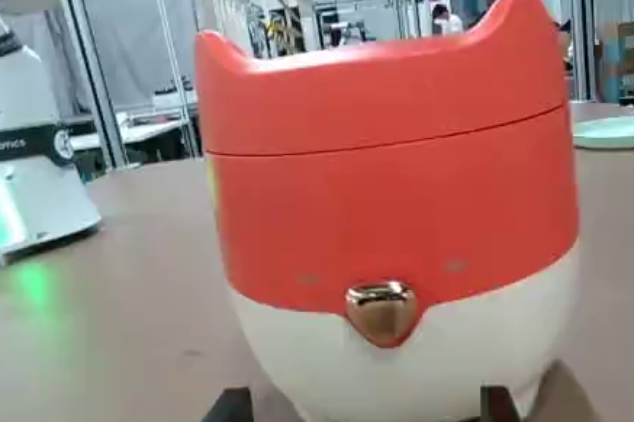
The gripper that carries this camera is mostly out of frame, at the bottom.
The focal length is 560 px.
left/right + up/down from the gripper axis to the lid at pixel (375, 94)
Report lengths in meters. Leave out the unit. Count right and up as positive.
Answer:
(-0.001, 0.089)
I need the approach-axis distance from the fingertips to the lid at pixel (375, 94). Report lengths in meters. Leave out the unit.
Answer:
0.048
